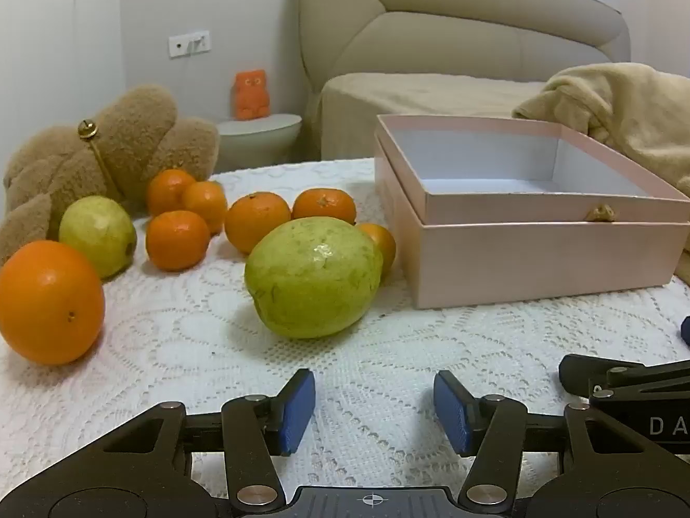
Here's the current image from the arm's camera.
- After a horizontal flip of the picture, which one should I tell a viewer is the rightmost, the large green guava @ (313, 277) or the brown plush bear?
= the brown plush bear
- To drag the large green guava @ (313, 277) away from the smaller guava @ (96, 234), should I pull it rightward in the picture?
= yes
- Which of the large green guava @ (313, 277) or the brown plush bear could the wrist camera touch with a longer straight move?
= the brown plush bear
- If rows were numbered upward starting from the bottom edge, which of the smaller guava @ (96, 234) or the brown plush bear would be in a lower-numbered row?
= the smaller guava
